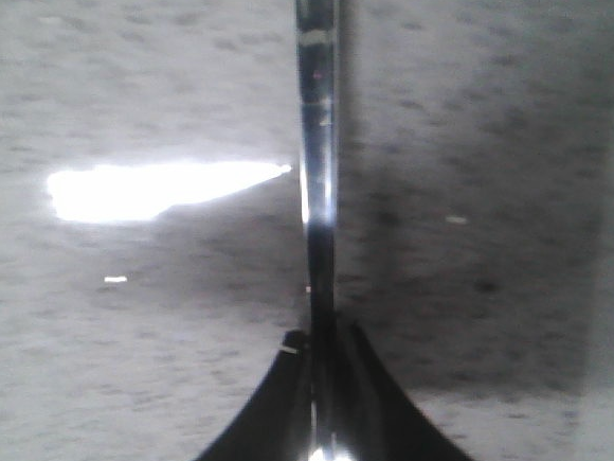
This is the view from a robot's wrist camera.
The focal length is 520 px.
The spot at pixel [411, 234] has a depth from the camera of 0.117 metres.
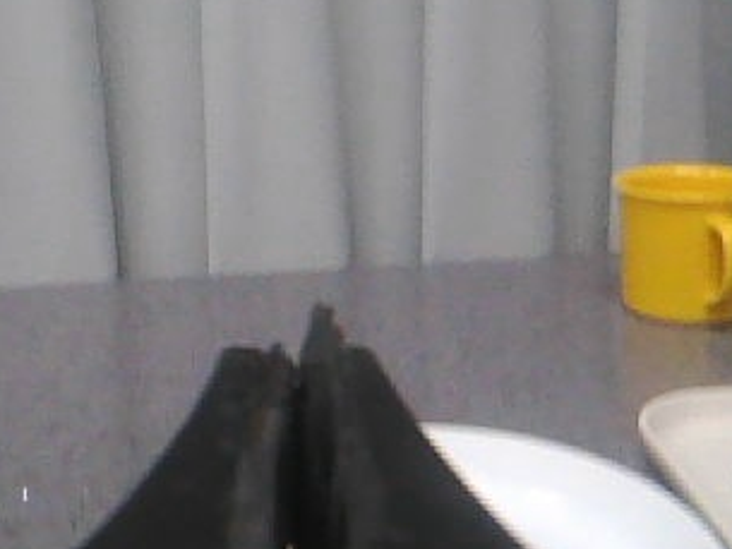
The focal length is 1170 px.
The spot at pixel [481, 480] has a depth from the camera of 0.445 metres.
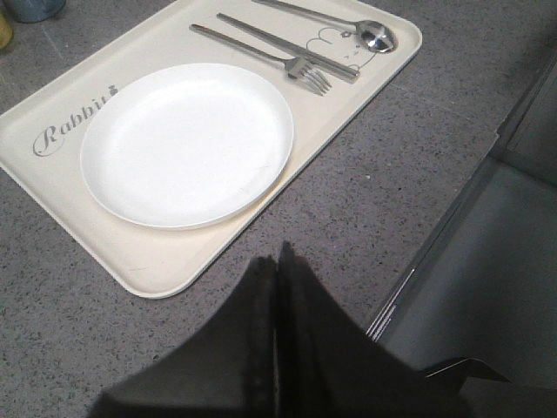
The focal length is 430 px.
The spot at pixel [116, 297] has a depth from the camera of 0.315 metres.
